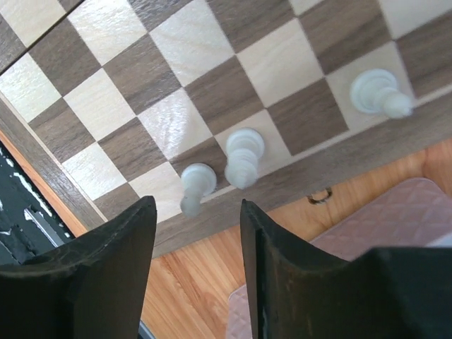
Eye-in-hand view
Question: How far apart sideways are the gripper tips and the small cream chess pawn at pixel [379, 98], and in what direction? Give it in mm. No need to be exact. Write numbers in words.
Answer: right seventy-four millimetres

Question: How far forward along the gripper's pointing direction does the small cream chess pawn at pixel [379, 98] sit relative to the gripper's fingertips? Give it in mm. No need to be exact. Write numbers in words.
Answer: sixteen millimetres

